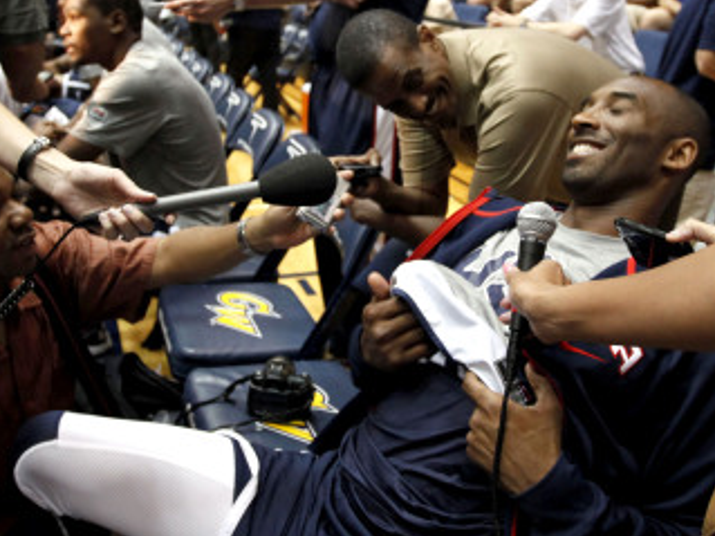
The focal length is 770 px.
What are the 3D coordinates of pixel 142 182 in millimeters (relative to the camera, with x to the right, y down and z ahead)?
(-861, -347, 3154)

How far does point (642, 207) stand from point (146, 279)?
125 cm

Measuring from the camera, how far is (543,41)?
2.32m

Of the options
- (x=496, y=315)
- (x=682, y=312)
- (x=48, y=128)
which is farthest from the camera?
(x=48, y=128)

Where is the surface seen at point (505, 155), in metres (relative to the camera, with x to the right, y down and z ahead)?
(0.43, -0.32, 2.17)

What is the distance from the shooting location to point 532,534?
1.23 m

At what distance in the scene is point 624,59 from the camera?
412cm

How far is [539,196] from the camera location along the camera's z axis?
7.53ft

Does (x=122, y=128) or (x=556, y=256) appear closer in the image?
(x=556, y=256)

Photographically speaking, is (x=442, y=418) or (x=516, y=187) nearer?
(x=442, y=418)

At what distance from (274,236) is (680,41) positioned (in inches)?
81.5

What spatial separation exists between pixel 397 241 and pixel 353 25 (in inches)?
28.3

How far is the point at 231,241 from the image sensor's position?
1.96m

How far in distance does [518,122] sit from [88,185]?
1182 millimetres

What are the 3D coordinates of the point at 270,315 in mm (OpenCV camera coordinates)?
(-302, 162, 2733)

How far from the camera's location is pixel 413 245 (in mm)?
2416

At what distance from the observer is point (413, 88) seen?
235 centimetres

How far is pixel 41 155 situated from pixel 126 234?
0.97ft

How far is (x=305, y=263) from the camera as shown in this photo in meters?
4.68

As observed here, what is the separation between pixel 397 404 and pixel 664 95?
0.92 meters

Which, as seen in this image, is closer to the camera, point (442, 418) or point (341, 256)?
point (442, 418)

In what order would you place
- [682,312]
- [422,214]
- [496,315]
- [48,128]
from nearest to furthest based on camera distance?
[682,312] → [496,315] → [422,214] → [48,128]

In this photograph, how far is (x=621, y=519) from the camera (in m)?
1.20
